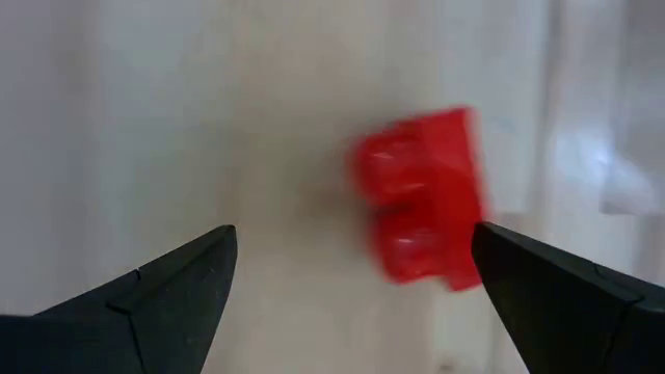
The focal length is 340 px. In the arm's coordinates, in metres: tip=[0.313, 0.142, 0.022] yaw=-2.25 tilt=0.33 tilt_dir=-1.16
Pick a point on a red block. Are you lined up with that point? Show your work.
Red block: at (421, 196)
Where the gripper would land: (345, 225)
Offset right in the image ≈ 0.022 m
Offset up in the image ≈ 0.014 m
Image right, in the arm's axes = (cos(yaw), sin(yaw)) = (cos(-2.25), sin(-2.25)) = (-0.628, -0.778)
Image up, in the arm's axes = (-sin(yaw), cos(yaw)) = (0.778, -0.628)
Move = offset right · image right + offset up · image up = 0.022 · (-0.628, -0.778) + 0.014 · (0.778, -0.628) = (-0.003, -0.026) m
Target = tip + move = (0.313, 0.142) + (-0.003, -0.026) = (0.310, 0.116) m
Distance to move = √((-0.003)² + (-0.026)²) = 0.026 m
Lined up (within 0.02 m)? 0.026 ≥ 0.02, so no
